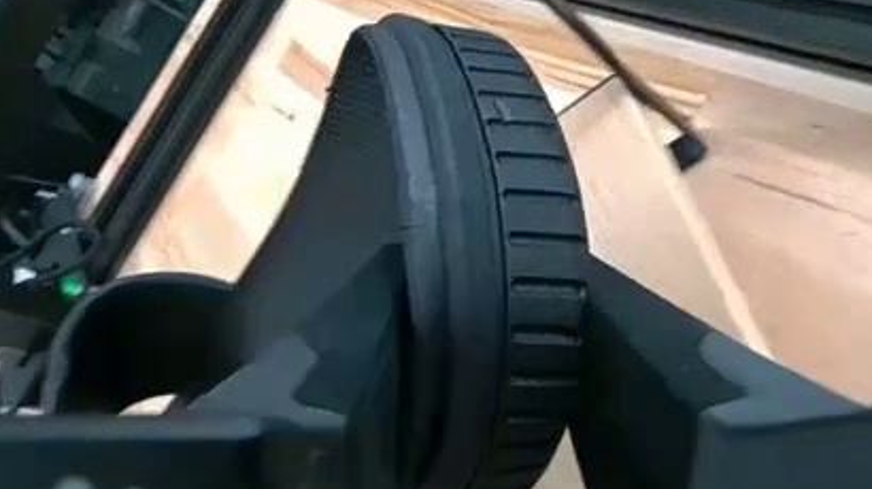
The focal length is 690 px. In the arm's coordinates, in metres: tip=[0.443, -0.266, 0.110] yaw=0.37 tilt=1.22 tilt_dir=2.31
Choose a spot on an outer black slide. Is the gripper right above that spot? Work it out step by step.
Outer black slide: at (441, 279)
Going straight down, the gripper lands at: (786, 441)
Error right in the picture ≈ 0.008 m (measured parallel to the ground, though from here the point appears left of the landing spot)
Error up in the picture ≈ -0.013 m (measured parallel to the ground, though from here the point appears above the landing spot)
Picture right, in the arm's axes = (cos(yaw), sin(yaw)) = (cos(0.37), sin(0.37)) = (0.932, 0.362)
Picture up, in the arm's axes = (-sin(yaw), cos(yaw)) = (-0.362, 0.932)
Move = error right × picture right + error up × picture up = 0.008 × (0.932, 0.362) + (-0.013) × (-0.362, 0.932) = (0.012, -0.009) m
Target = tip + move = (0.443, -0.266) + (0.012, -0.009) = (0.455, -0.275) m
Length of the move = √(0.012² + (-0.009)²) = 0.015 m
Lined up (within 0.02 m)? 0.015 < 0.02, so yes
